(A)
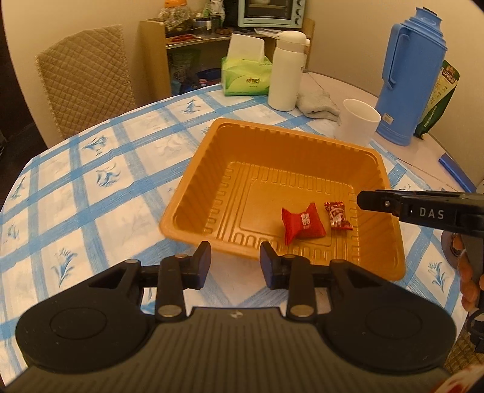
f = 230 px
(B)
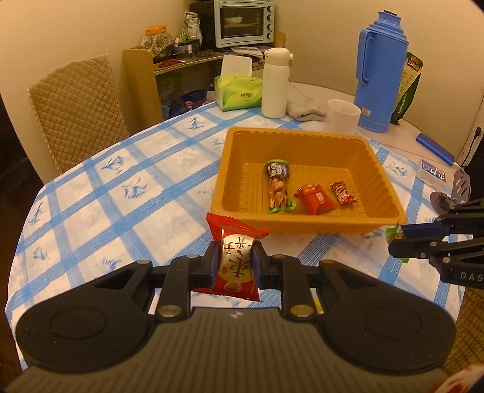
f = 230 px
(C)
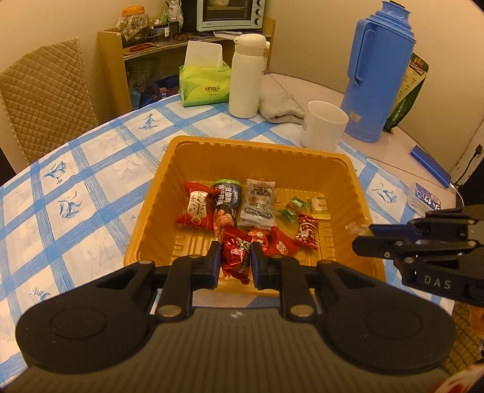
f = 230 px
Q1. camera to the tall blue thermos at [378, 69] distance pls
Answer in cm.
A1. Around 36.3 centimeters

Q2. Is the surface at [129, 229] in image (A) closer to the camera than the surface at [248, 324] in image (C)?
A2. No

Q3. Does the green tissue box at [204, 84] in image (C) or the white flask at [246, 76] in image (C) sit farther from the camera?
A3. The green tissue box

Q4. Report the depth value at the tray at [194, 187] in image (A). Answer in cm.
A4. Around 26.7 centimeters

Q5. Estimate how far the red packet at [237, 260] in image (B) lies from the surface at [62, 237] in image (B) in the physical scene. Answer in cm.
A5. Around 35.7 centimeters

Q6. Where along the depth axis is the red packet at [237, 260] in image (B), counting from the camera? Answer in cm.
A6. Around 14.2 centimeters

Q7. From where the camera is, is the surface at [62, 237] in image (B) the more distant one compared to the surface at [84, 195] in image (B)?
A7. No

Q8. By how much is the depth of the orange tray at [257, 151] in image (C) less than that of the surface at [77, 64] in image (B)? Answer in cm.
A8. 39.2 centimeters

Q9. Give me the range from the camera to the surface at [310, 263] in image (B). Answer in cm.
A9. Around 28.8 centimeters

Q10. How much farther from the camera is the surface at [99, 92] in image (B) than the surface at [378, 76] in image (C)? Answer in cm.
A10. 48.5 centimeters

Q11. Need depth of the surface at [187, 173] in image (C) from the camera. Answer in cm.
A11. Around 33.7 centimeters

